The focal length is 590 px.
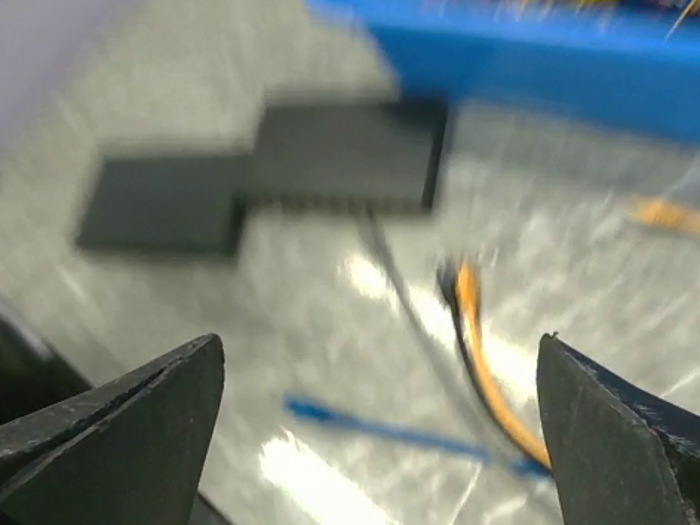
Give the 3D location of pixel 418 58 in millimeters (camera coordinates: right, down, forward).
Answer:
(50, -147, 423)

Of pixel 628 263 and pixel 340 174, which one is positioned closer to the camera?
pixel 628 263

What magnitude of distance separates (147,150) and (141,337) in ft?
0.56

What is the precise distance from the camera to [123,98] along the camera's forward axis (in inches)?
24.88

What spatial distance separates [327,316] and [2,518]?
372mm

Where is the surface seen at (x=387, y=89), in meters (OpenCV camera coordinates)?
(0.033, -0.150, 0.511)

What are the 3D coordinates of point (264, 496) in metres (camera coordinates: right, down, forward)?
(-0.058, 0.161, 0.403)

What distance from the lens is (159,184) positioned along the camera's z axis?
524mm

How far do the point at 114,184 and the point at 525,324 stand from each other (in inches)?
15.02

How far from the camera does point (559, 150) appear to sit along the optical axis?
16.85 inches

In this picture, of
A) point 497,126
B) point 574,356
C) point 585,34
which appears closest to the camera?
point 574,356

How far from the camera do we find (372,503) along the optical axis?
1.228 ft

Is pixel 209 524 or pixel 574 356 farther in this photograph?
pixel 209 524

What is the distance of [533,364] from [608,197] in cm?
13.1

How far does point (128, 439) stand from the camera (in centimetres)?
10.1

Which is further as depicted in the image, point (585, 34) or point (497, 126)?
point (497, 126)

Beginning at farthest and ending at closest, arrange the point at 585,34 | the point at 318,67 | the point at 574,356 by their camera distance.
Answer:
the point at 318,67, the point at 585,34, the point at 574,356

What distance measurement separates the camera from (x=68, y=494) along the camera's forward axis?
0.08 m

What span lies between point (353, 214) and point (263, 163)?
0.09 m

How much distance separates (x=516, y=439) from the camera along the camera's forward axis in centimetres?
35.2

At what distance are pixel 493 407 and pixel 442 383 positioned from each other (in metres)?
0.04

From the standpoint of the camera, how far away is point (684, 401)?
0.33 m

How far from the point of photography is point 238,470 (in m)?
0.42
